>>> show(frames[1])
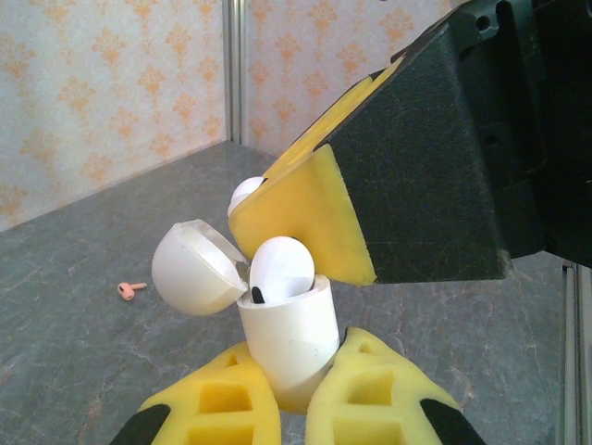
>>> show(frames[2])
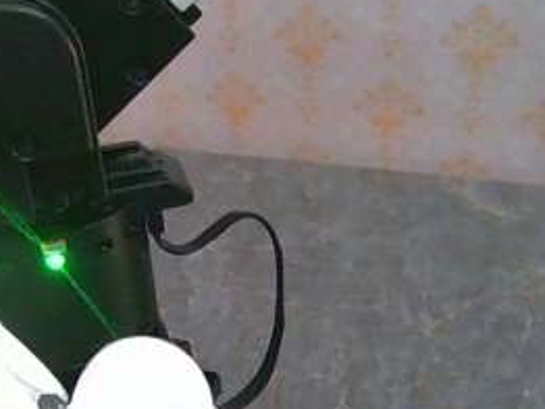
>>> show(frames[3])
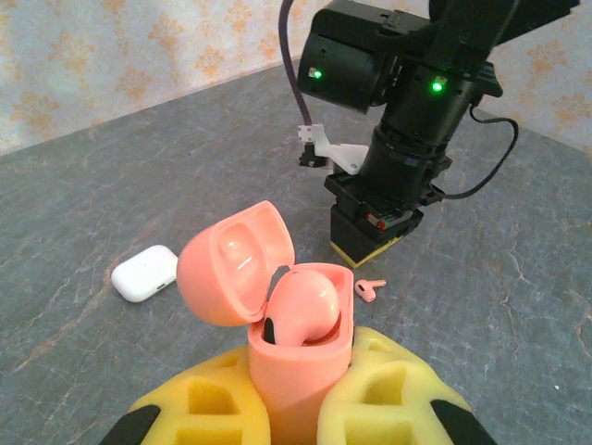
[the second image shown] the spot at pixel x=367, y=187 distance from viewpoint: 0.691 m
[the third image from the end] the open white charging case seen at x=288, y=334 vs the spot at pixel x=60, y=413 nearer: the open white charging case seen at x=288, y=334
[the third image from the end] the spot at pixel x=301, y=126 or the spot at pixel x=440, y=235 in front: the spot at pixel x=440, y=235
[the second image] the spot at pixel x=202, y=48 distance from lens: 0.778 m
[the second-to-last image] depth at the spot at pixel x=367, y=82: 0.745 m
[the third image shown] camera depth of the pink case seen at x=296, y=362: 0.064 m
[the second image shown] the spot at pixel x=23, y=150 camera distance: 0.189 m
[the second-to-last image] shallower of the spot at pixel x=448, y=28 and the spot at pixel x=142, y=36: the spot at pixel x=142, y=36
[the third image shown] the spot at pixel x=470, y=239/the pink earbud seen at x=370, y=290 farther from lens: the spot at pixel x=470, y=239
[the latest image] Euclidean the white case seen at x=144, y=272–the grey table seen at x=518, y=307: 0.359 m
